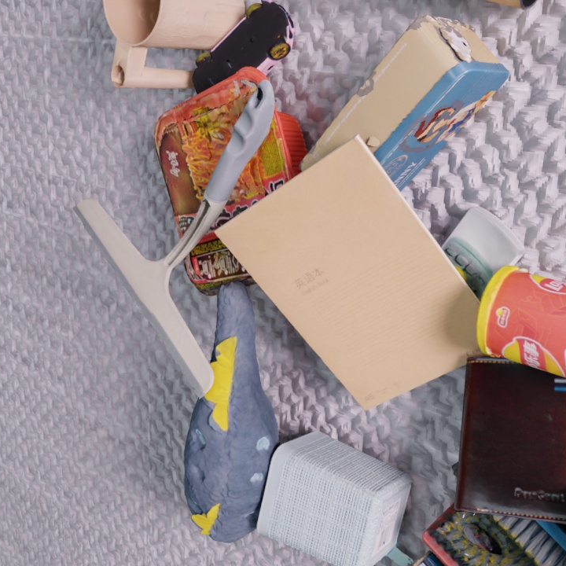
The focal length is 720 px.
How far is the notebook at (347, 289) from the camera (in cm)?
58.8
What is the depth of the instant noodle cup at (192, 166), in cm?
68.6
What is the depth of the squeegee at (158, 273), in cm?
63.4
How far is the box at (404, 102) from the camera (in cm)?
57.1
